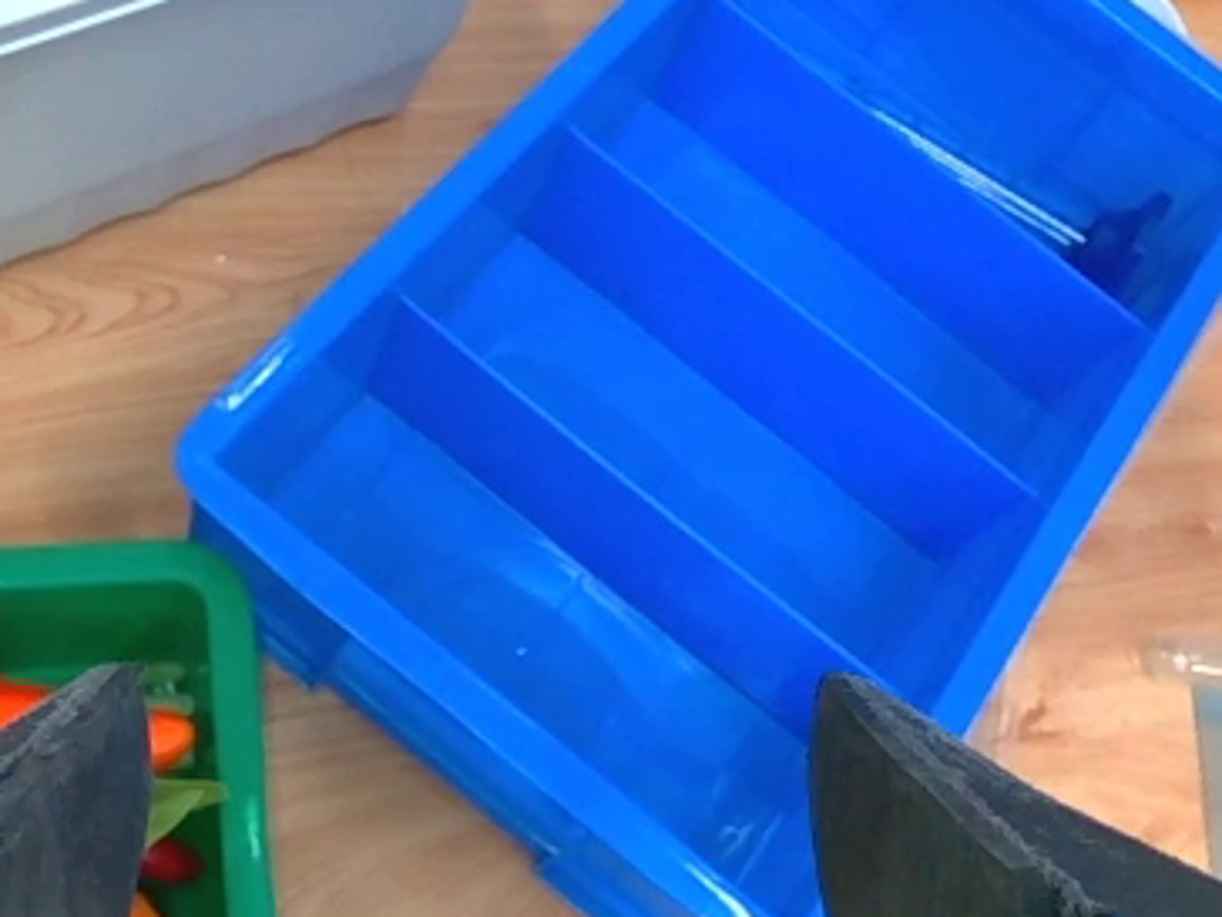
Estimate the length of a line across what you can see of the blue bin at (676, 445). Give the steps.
Real span ≈ 19.6 cm
Edge pixels: (483, 143), (1039, 604)
Apparent span = sqrt((1039 - 483)^2 + (604 - 143)^2) = 722 px
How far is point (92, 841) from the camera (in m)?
0.126
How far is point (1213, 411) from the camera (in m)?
0.541
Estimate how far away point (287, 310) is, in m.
0.464
